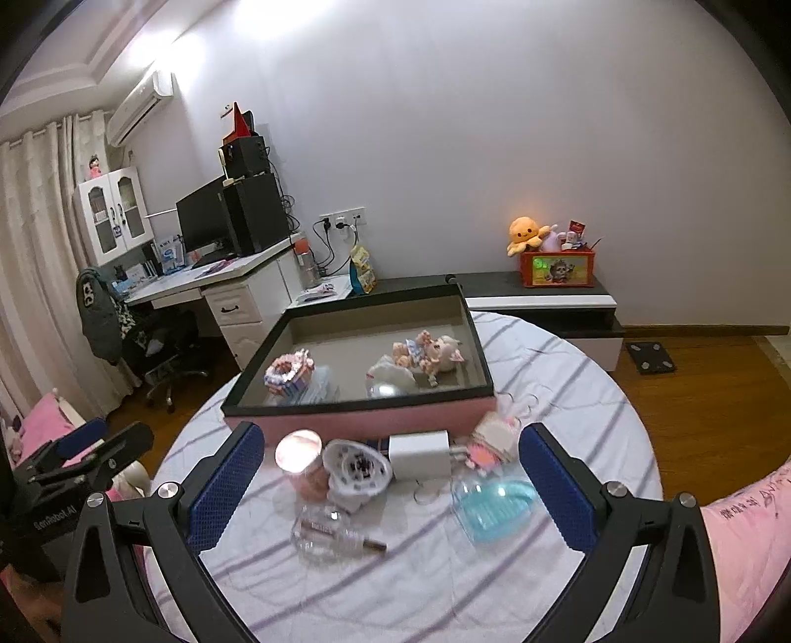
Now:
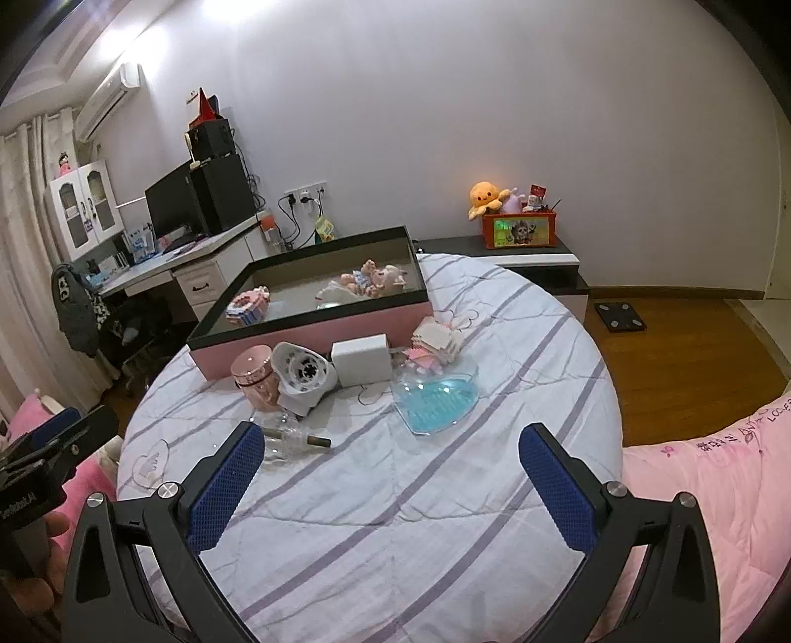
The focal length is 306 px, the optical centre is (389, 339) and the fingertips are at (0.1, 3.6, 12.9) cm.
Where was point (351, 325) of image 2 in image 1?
[409, 417]
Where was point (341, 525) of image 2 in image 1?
[396, 628]
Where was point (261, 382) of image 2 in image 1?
[309, 475]
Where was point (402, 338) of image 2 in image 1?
[461, 429]
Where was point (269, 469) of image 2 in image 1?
[319, 565]
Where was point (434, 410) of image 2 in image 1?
[492, 516]
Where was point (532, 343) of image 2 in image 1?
[591, 439]
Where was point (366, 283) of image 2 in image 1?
[419, 355]
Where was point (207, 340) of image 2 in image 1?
[245, 411]
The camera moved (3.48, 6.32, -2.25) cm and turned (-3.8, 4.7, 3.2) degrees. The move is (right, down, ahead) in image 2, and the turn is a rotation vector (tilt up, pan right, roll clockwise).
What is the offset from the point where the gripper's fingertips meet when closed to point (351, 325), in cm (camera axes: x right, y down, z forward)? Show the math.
Same point in image 1: (409, 417)
Lens distortion: small
Corrected for the turn = (409, 417) rotated by (3.8, -4.7, -3.2) degrees = (387, 395)
Parallax in y = 395 - 325 = 70 px
Pixels from centre = 395 - 339 = 56 px
Depth = (focal length · move down - pixels from centre · move ahead) / parallax = (306 · 6.32 - 56 · (-2.25)) / 70 = (1933.92 - (-126)) / 70 = 2059.92 / 70 = 29.4 cm
Right of the camera = (x - centre x) · depth / focal length = (351 - 389) · 29.4 / 306 = -3.7 cm
Down from the camera = (y - centre y) · depth / focal length = (325 - 339) · 29.4 / 306 = -1.3 cm
Offset = (right, down, depth) - fingertips = (-3.7, -1.3, 29.4) - (0.1, 3.6, 12.9) = (-3.8, -4.9, 16.5) cm
Between the fingers? no
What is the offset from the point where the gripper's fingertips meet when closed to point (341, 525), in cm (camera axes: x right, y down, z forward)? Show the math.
Same point in image 1: (396, 628)
Lens distortion: too large to triangulate
Depth ≈ 16.9 cm
Right of the camera ≈ -3.1 cm
Down from the camera ≈ 11.9 cm
Offset = (right, down, depth) - fingertips = (-3.1, 11.9, 16.9) - (0.1, 3.6, 12.9) = (-3.2, 8.3, 4.0) cm
Between the fingers? no
